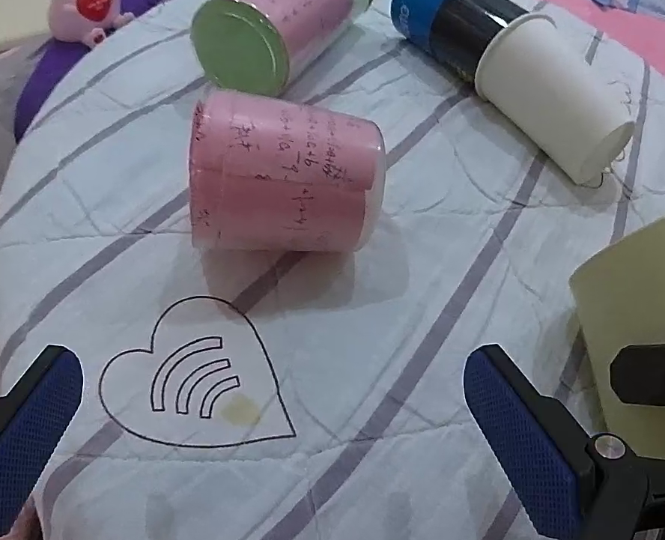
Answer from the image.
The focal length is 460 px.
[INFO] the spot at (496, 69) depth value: 24.1cm
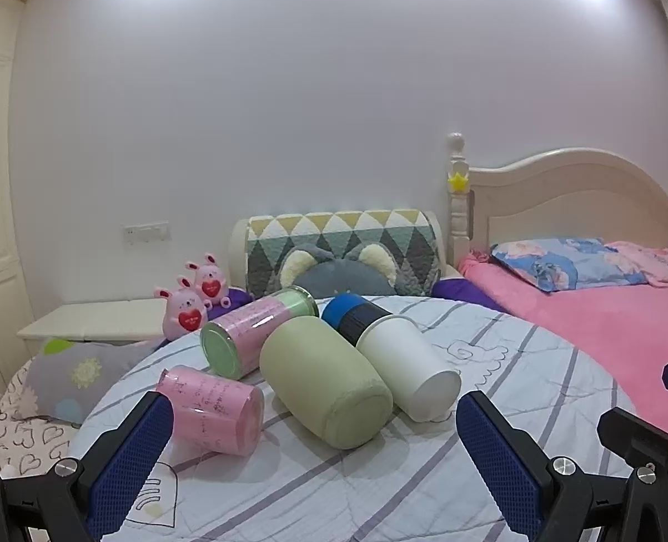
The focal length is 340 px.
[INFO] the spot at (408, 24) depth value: 110.1cm
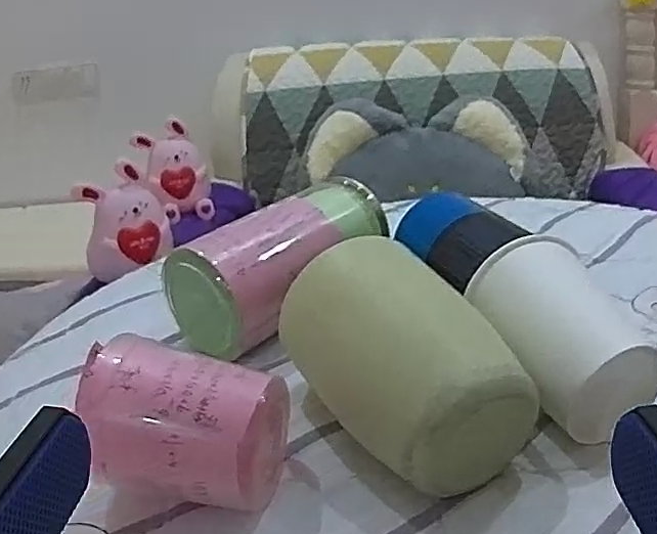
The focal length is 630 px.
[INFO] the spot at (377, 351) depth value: 23.9cm
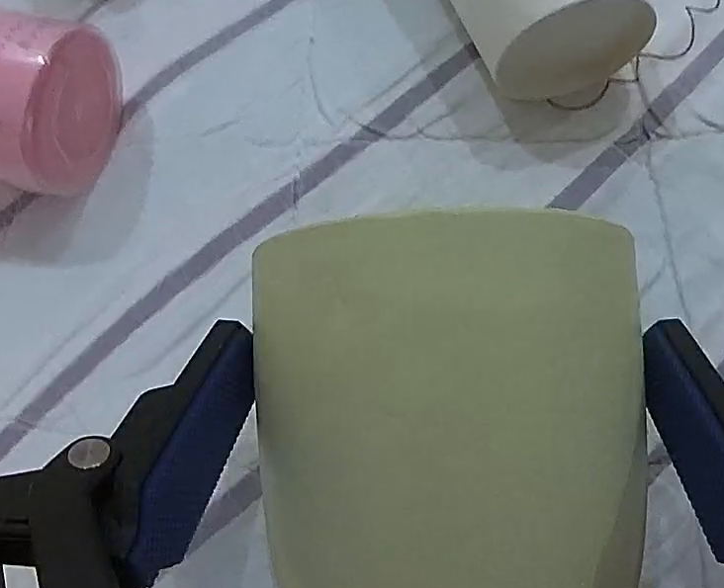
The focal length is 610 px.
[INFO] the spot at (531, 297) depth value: 8.9cm
